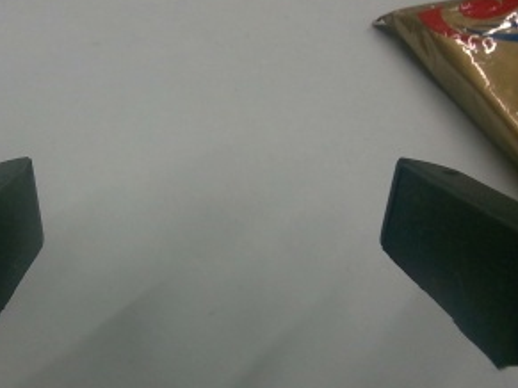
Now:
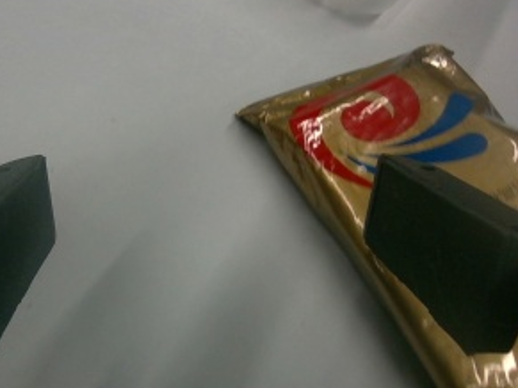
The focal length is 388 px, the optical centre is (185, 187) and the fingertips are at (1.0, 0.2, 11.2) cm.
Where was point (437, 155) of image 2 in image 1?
out of view
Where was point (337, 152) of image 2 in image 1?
[455, 25]
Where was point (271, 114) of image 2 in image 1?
[403, 12]
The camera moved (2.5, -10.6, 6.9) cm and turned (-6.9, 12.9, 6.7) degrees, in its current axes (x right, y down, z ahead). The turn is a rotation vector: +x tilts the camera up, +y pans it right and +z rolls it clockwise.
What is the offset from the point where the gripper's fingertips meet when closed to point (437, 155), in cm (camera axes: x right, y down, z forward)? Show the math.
Same point in image 1: out of view, so can't triangulate
Estimated depth: about 13.0 cm
Right of the camera = (x - centre x) * depth / focal length = (437 - 185) * 13.0 / 388 = 8.4 cm
Down from the camera = (y - centre y) * depth / focal length = (155 - 187) * 13.0 / 388 = -1.1 cm
From the fingertips = (right, down, depth) - fingertips = (8.4, -1.1, 13.0) - (1.0, 0.2, 11.2) = (7.4, -1.3, 1.8) cm
Would the fingertips close on that exact spot? no
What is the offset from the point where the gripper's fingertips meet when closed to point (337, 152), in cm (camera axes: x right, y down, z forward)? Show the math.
Same point in image 1: (455, 25)
Lens distortion: small
Corrected for the turn = (455, 25) rotated by (6.9, -12.9, -6.7) degrees = (332, -35)
Parallax in y = -35 - 152 = -187 px
Pixels from centre = -35 - 187 = -222 px
Depth = (focal length * move down - pixels from centre * move ahead) / parallax = (388 * (-10.6) - (-222) * 6.9) / (-187) = (-4112.8 - (-1531.8)) / (-187) = -2581 / (-187) = 13.8 cm
Right of the camera = (x - centre x) * depth / focal length = (337 - 185) * 13.8 / 388 = 5.4 cm
Down from the camera = (y - centre y) * depth / focal length = (152 - 187) * 13.8 / 388 = -1.2 cm
From the fingertips = (right, down, depth) - fingertips = (5.4, -1.2, 13.8) - (1.0, 0.2, 11.2) = (4.4, -1.4, 2.6) cm
Would the fingertips close on that exact spot? no
